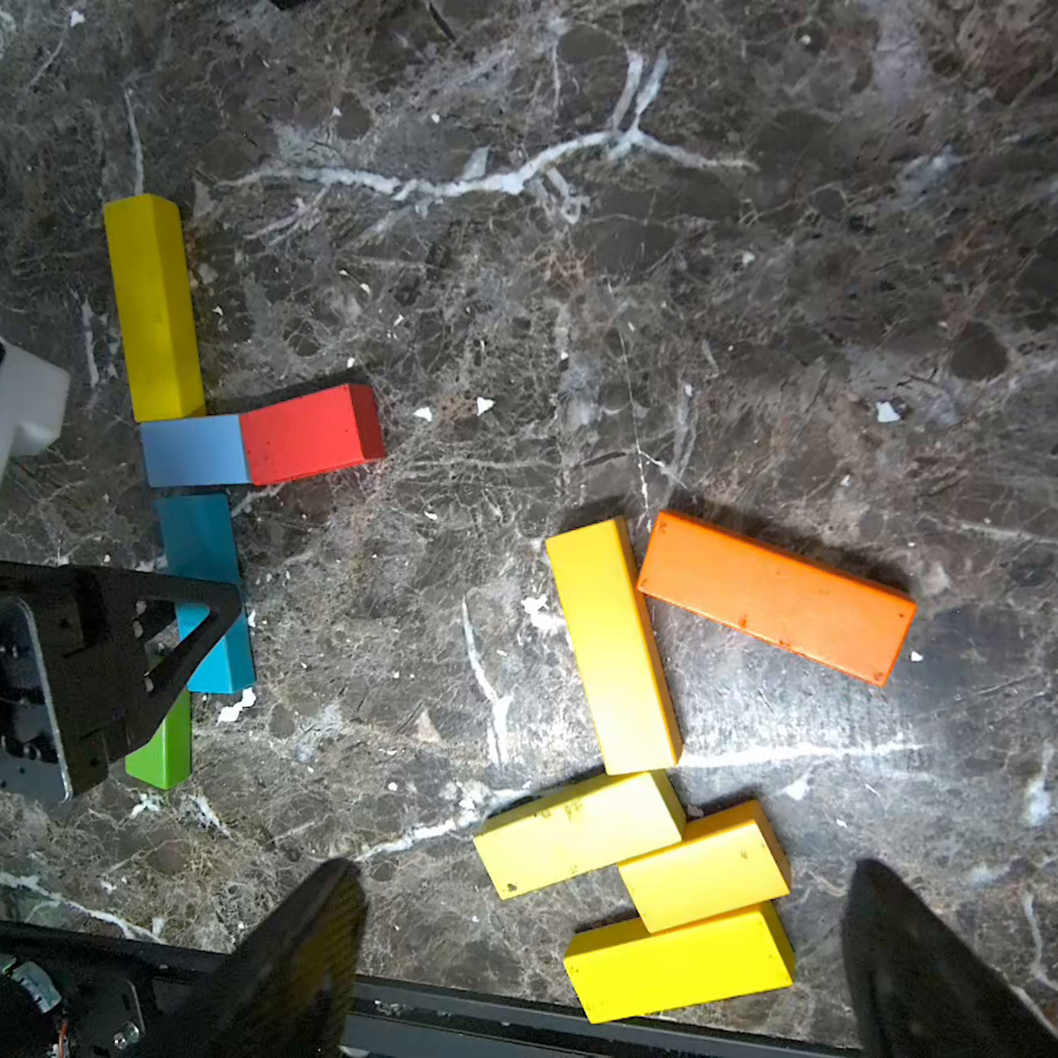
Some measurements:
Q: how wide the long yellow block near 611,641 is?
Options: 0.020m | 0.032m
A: 0.032m
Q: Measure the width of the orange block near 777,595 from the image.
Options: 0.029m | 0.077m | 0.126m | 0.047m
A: 0.029m
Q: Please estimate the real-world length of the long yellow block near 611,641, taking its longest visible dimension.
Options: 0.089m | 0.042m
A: 0.089m
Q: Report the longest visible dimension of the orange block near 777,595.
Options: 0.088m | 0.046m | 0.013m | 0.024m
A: 0.088m
